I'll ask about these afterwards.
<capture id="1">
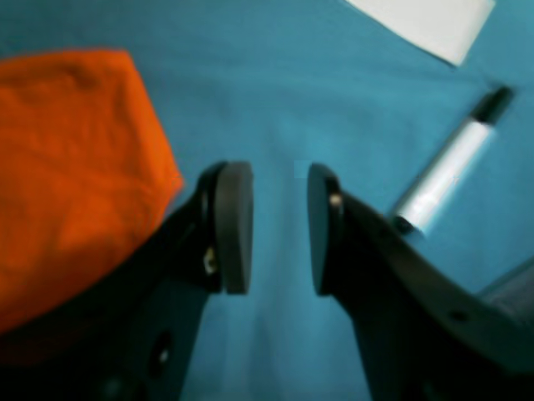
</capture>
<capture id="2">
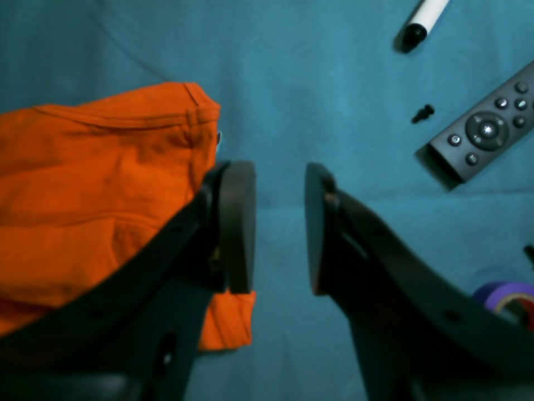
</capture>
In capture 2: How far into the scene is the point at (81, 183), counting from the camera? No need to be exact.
204 mm
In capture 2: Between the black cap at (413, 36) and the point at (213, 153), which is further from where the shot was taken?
The black cap at (413, 36)
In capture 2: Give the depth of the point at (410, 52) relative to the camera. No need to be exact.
240 mm
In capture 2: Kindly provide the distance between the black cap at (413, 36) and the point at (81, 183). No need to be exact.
266 mm
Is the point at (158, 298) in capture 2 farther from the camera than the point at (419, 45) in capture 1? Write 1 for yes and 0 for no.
0
